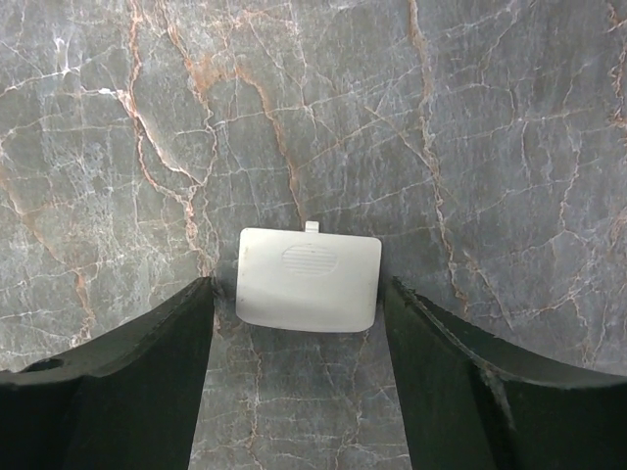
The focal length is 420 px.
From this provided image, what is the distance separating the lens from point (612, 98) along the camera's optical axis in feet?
0.466

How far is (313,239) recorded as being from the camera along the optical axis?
145 millimetres

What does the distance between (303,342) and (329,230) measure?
0.043 m

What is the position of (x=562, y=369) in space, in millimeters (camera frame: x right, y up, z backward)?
(42, -23, -72)

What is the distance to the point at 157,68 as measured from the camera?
0.138 meters

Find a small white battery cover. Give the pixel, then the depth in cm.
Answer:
[309,267], 14.6 cm

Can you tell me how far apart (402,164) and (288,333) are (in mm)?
73

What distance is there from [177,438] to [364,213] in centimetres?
9.0

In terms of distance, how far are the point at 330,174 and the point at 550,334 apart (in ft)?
0.331

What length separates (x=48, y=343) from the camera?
0.157 m

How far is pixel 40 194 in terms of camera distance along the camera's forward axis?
14.6 centimetres

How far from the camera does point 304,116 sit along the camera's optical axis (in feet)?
0.466

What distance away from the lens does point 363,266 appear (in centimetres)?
14.7

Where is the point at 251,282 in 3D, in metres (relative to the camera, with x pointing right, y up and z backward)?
(-0.022, -0.016, -0.146)

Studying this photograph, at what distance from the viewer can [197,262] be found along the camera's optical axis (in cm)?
15.1
